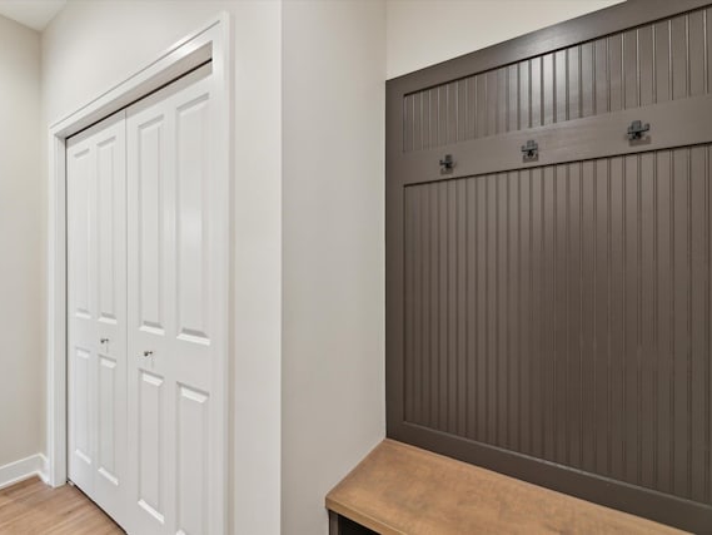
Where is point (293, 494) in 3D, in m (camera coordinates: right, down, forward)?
(-0.19, 0.67, 1.04)

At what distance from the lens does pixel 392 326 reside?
1500mm

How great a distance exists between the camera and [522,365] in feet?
4.00

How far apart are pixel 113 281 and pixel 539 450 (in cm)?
199

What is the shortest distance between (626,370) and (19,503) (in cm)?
297

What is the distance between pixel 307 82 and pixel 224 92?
27 centimetres

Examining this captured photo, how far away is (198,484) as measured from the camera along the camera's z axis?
132cm

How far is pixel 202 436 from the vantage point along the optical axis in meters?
1.30

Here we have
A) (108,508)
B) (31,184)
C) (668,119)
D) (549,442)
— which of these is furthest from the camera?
(31,184)

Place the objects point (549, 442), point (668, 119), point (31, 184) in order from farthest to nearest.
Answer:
point (31, 184) > point (549, 442) > point (668, 119)

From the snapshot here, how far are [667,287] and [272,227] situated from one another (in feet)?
3.79

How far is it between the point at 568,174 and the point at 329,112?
32.0 inches

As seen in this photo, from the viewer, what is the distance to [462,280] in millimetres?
1337

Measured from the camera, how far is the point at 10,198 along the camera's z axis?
6.89ft

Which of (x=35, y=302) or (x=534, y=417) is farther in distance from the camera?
(x=35, y=302)

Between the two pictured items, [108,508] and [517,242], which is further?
[108,508]

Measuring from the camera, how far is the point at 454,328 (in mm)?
1357

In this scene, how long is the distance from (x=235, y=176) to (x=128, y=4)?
112 cm

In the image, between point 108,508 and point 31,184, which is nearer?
point 108,508

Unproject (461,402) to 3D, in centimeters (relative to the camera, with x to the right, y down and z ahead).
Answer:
(40, 52, 134)

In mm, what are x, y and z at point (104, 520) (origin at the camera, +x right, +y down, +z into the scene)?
(-1280, 1285, 1785)

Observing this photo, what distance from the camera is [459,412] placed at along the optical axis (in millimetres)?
1338

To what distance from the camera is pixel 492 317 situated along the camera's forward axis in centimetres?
128
